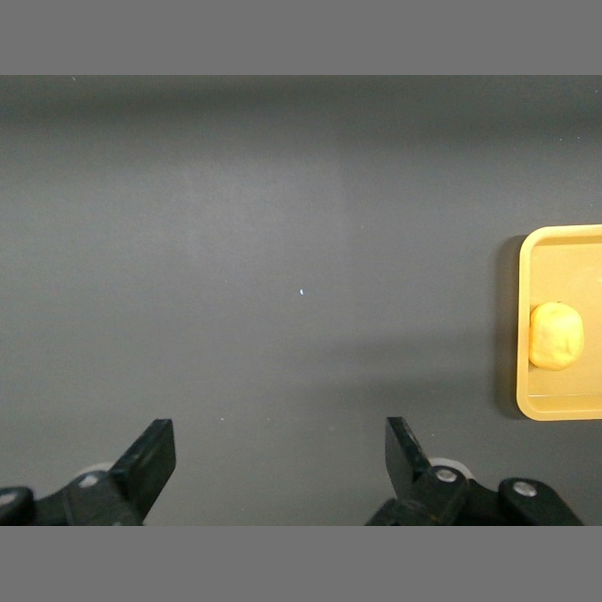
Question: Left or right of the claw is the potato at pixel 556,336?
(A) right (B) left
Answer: (A) right

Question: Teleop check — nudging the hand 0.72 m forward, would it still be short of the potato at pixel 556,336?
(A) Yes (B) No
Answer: (B) No

